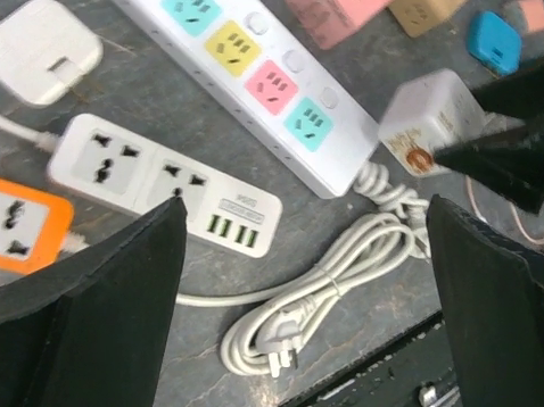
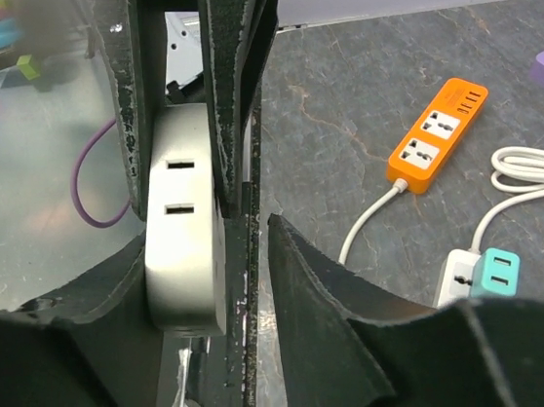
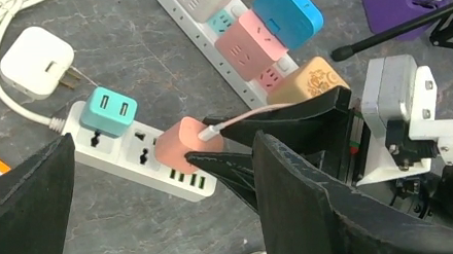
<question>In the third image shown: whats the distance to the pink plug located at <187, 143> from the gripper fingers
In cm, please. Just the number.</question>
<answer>20.5</answer>
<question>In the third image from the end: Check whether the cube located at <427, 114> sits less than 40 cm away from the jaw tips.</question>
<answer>Yes.</answer>
